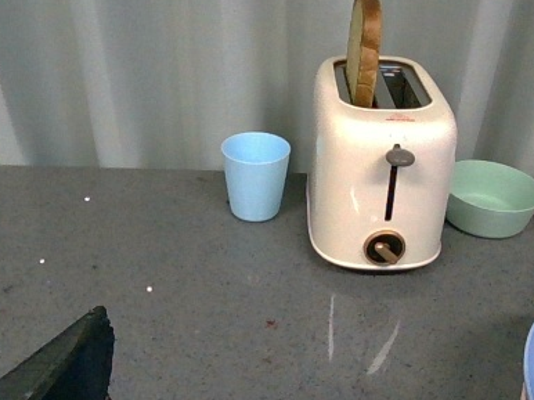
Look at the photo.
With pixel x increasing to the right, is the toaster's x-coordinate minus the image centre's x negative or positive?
Positive

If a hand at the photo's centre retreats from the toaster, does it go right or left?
Left

